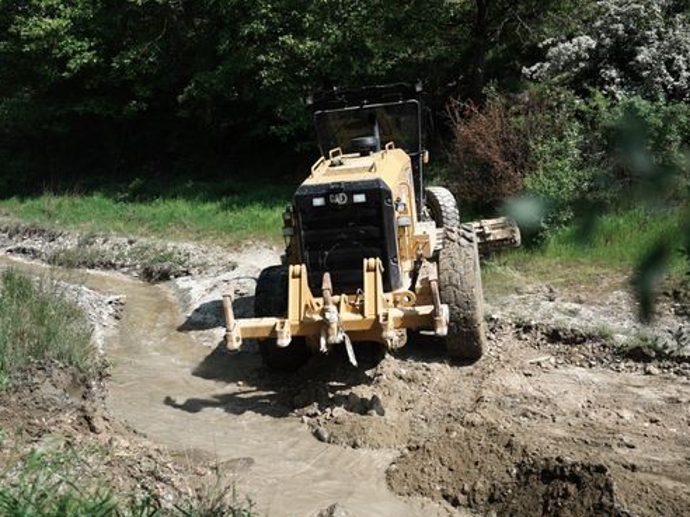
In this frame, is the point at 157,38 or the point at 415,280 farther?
the point at 157,38

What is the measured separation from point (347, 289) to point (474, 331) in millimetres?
1360

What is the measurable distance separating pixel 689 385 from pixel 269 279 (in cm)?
422

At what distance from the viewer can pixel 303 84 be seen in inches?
734

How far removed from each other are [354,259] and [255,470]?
230cm

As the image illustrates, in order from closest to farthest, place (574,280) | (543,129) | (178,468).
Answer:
(178,468)
(574,280)
(543,129)

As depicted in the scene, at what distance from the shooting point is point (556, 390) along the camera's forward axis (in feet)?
25.6

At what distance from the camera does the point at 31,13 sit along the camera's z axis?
76.8 feet

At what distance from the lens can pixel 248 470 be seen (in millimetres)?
6556

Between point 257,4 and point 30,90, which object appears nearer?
point 257,4

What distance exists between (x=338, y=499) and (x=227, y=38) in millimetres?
16369

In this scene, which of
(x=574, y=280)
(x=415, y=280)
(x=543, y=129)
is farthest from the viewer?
(x=543, y=129)

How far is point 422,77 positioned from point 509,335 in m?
10.3

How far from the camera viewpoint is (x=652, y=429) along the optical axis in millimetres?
6827

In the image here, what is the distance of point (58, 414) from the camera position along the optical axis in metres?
6.69

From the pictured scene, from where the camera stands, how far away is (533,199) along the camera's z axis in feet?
7.90

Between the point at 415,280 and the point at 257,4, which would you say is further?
the point at 257,4

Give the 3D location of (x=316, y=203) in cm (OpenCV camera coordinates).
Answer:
(-28, -53, 781)

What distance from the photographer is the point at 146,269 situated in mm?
14653

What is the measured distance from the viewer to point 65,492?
15.3 feet

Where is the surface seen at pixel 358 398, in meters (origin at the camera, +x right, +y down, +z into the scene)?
(0.12, 1.31, 7.51)

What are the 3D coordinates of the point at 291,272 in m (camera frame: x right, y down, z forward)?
(-0.50, 0.13, 7.51)

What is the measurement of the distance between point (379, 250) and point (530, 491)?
284 centimetres
